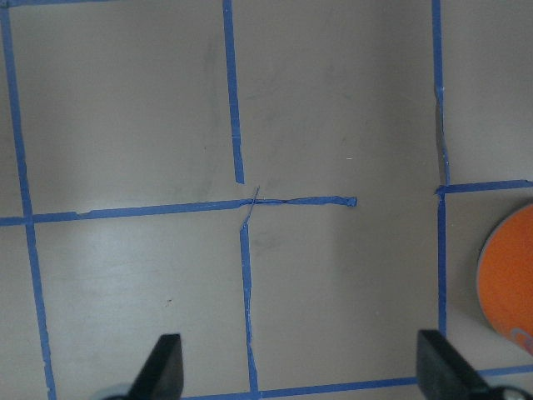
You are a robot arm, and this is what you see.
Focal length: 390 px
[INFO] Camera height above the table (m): 0.45
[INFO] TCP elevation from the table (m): 0.29
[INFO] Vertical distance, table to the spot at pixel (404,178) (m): 0.00
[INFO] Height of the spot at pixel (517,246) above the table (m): 0.05
